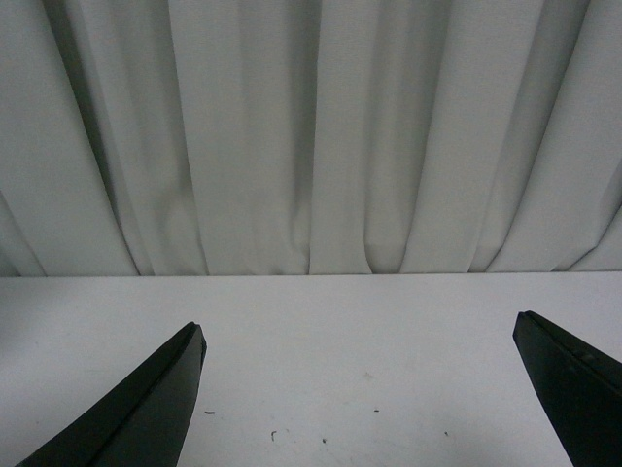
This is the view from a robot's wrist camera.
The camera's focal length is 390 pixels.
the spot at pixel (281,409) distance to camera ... 37.7 cm
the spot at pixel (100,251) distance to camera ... 52.7 cm
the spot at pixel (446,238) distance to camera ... 50.6 cm
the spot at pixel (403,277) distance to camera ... 55.4 cm
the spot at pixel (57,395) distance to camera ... 39.3 cm
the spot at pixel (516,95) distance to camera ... 38.9 cm
